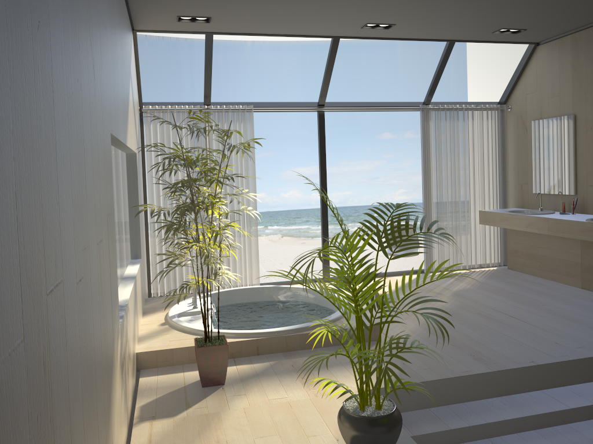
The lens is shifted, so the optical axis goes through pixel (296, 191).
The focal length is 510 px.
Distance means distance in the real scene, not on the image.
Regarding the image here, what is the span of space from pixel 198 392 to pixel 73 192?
208cm

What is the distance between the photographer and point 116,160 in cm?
328

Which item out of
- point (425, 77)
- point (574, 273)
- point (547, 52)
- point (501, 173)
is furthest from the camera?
point (425, 77)

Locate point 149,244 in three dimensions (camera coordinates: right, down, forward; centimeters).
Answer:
(-158, 58, 552)

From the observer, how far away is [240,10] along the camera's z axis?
444cm

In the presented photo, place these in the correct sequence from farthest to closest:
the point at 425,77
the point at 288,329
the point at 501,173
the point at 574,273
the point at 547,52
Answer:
the point at 425,77 → the point at 501,173 → the point at 547,52 → the point at 574,273 → the point at 288,329

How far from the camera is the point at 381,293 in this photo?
216 inches

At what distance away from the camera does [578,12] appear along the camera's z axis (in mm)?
4864

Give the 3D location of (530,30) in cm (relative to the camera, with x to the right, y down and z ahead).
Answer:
(249, -172, 545)

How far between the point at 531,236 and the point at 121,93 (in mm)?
4962

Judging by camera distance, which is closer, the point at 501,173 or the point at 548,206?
the point at 548,206

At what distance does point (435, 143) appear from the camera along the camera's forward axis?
6.33 m

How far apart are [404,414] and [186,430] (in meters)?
1.32

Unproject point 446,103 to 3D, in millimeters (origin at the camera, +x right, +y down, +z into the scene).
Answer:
(1898, -1112, 6501)

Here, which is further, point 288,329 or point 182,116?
point 182,116

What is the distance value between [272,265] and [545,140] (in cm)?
1154

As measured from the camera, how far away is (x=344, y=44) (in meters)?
16.5

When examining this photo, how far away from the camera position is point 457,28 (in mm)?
5262

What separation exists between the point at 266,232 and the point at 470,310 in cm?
1198

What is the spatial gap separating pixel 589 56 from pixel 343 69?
11.6m

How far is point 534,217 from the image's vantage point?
17.9ft

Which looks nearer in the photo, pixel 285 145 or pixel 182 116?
pixel 182 116

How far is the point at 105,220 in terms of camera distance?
2.16 metres
